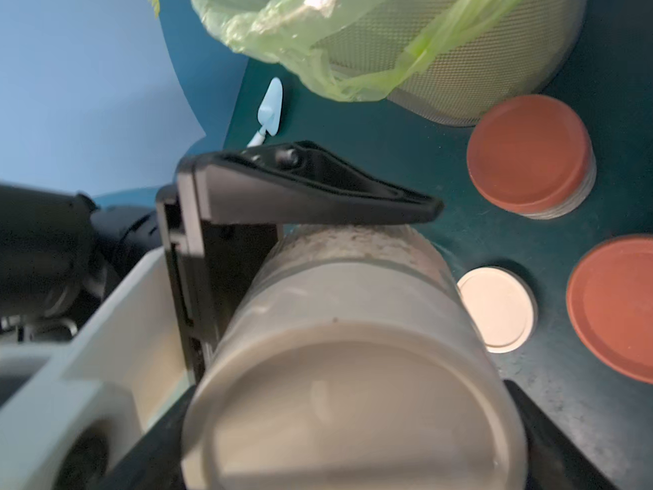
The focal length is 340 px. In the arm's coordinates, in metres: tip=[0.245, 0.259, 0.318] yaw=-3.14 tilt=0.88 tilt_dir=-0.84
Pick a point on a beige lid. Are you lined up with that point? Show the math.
Beige lid: pixel (494, 292)
Going straight down, the gripper lands at: (341, 406)
Error right in the image ≈ -0.038 m (as if seen from straight overhead; perspective puts the point's pixel right of the landing spot)
Error up in the image ≈ 0.016 m
Image right, in the arm's axes = (cos(yaw), sin(yaw)) = (cos(-3.14), sin(-3.14)) = (-1.000, -0.002)
Image up, in the arm's axes = (-sin(yaw), cos(yaw)) = (0.002, -1.000)
Move = error right * image right + error up * image up = -0.038 * (-1.000, -0.002) + 0.016 * (0.002, -1.000) = (0.038, -0.016) m
New position = tip + move = (0.245, 0.259) + (0.038, -0.016) = (0.283, 0.243) m
Length of the move = sqrt(0.038^2 + (-0.016)^2) = 0.041 m
Lined up (within 0.02 m)? 0.041 >= 0.02, so no
